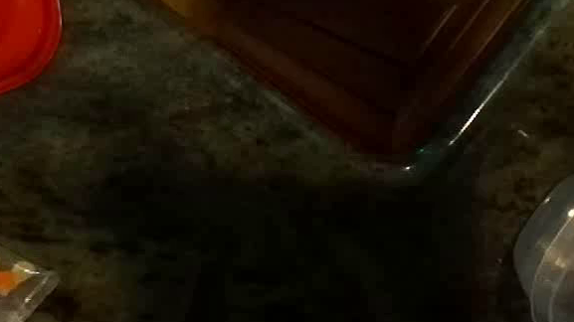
depth from camera for point [241, 116]
(in m) Digits only.
0.498
What's the distance from my viewpoint to point [573, 243]? (in m) Digits only.
0.584
What is the depth value of point [292, 108]? (in m) Digits only.
0.509
Identify the one closer to the camera: point [117, 286] or point [494, 283].
point [117, 286]
Distance of point [265, 150] from camera < 0.22 meters? (yes/no)
No.
Give me the depth of point [52, 314]. (in m) Digits only.
0.500
